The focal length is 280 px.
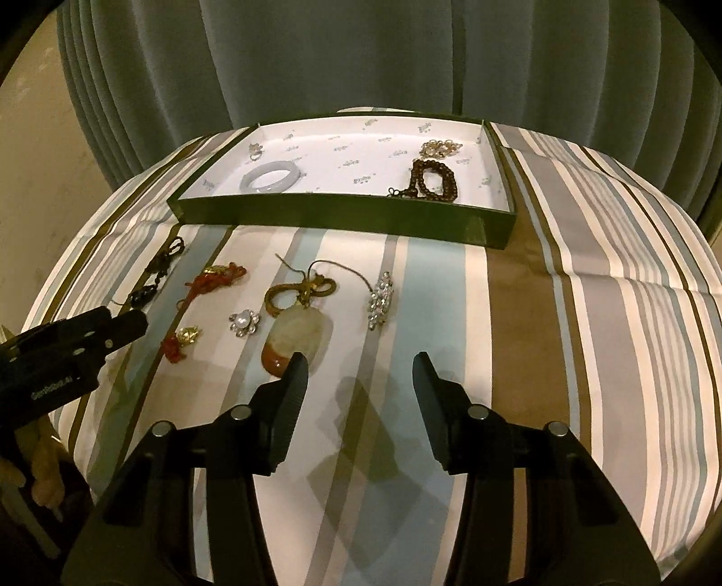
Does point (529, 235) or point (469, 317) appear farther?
point (529, 235)

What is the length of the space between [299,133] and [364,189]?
194 mm

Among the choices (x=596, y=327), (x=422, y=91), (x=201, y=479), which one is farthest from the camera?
(x=422, y=91)

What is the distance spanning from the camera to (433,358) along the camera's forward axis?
0.488 ft

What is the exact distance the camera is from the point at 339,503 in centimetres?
10.6

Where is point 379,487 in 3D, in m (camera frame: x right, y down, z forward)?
(0.008, 0.094, 0.109)

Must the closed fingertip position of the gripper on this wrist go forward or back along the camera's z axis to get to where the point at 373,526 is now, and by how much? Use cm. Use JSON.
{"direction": "back", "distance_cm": 3.2}

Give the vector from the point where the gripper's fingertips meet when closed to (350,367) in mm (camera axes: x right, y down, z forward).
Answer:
(-7, 5, 21)

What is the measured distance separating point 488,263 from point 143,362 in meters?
0.269

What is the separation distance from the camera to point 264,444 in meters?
0.065

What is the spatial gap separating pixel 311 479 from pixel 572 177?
40.5 cm

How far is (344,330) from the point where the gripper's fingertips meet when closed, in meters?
0.040

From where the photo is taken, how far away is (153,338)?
173 mm

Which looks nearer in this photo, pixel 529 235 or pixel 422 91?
pixel 529 235

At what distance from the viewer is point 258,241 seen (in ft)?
0.733

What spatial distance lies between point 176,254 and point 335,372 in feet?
0.662

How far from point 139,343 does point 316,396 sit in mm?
161

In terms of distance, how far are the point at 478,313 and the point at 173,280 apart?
0.809 feet

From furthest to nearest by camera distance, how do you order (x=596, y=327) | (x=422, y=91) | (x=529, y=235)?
(x=422, y=91) > (x=529, y=235) > (x=596, y=327)

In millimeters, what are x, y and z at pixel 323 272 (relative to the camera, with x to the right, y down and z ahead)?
(-26, -14, 195)

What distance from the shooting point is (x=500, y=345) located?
148 mm

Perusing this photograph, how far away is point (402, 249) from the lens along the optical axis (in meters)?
0.200

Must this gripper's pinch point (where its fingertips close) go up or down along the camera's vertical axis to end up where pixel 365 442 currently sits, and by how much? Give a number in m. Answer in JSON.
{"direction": "down", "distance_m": 0.038}

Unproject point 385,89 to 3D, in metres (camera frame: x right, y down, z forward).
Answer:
(0.059, -0.508, 0.564)

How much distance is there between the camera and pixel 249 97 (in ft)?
2.033

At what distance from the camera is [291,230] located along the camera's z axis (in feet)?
0.738

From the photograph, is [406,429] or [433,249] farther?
[433,249]
